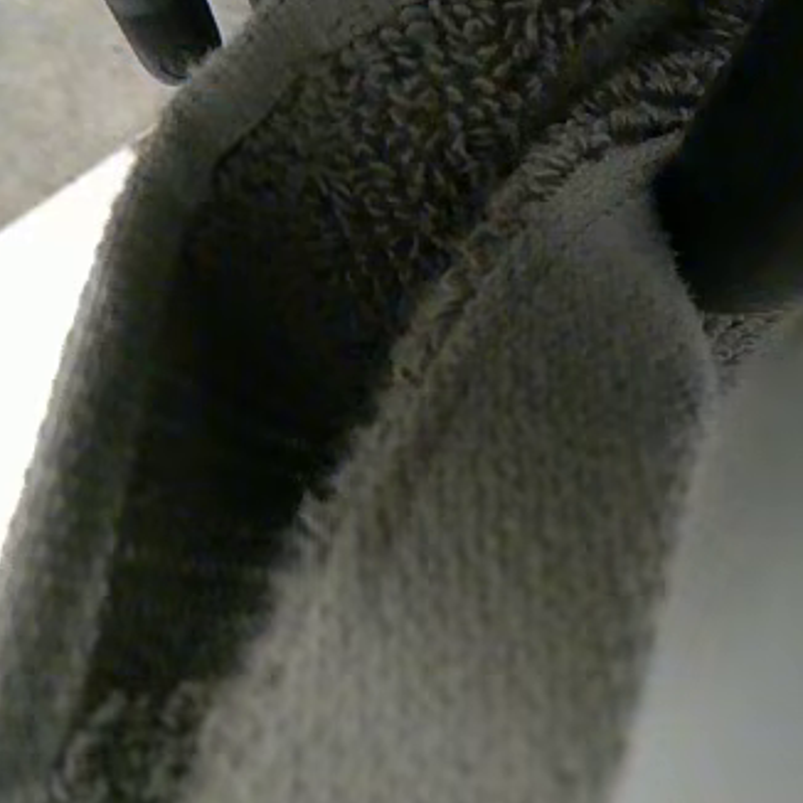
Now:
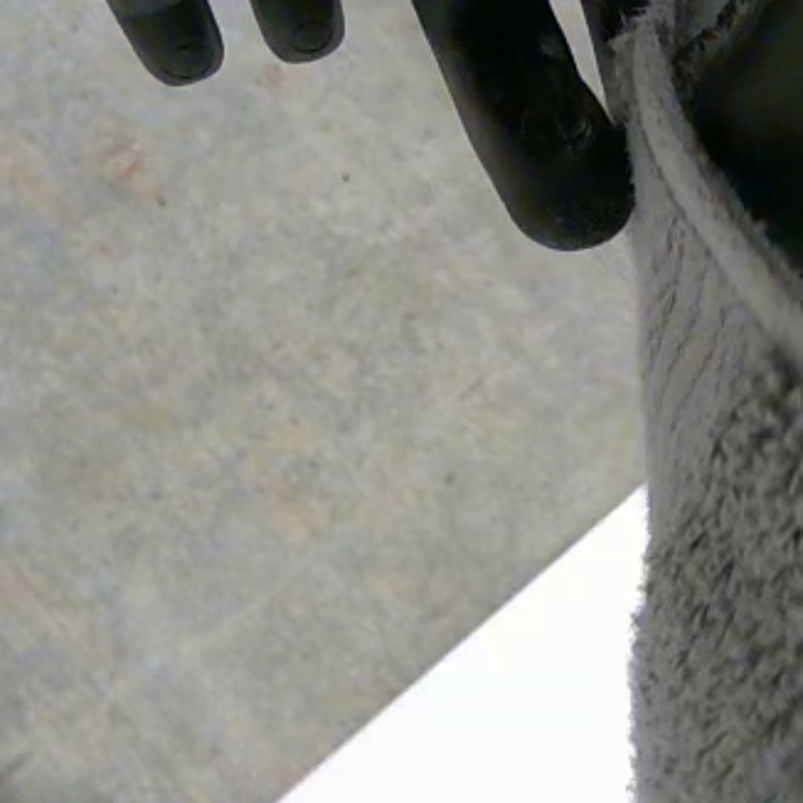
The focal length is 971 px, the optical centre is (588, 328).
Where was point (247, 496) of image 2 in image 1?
out of view
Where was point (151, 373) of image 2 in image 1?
out of view
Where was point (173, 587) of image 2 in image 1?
out of view
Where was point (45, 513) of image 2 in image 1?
out of view
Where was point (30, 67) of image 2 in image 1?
out of view
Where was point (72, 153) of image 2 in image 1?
out of view
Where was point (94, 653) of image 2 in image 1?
out of view
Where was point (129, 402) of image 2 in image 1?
out of view
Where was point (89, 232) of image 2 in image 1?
out of view
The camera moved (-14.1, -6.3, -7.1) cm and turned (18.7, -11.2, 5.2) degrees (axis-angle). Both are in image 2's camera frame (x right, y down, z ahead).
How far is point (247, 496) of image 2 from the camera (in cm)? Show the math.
Same point in image 1: out of view, so can't triangulate
Estimated depth ≈ 66.6 cm
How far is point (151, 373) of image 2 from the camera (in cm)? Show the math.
Same point in image 1: out of view, so can't triangulate
Estimated depth ≈ 64.6 cm
